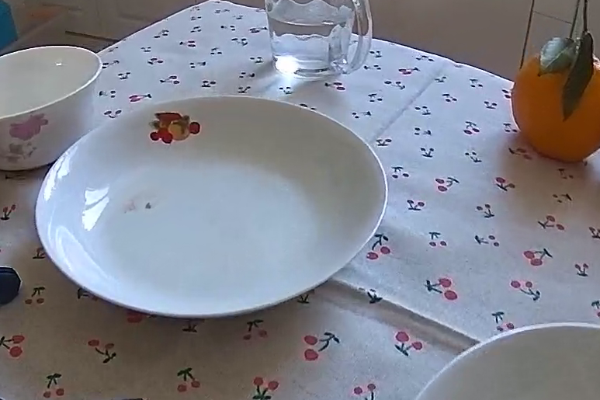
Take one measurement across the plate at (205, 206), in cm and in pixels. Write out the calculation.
True size ≈ 17.6 cm
Edge pixels: (37, 225), (385, 188)
Apparent size = √((385 − 37)² + (225 − 188)²) = 350 px
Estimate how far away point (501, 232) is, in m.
0.31
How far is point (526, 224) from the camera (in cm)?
31.7
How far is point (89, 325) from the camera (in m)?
0.27
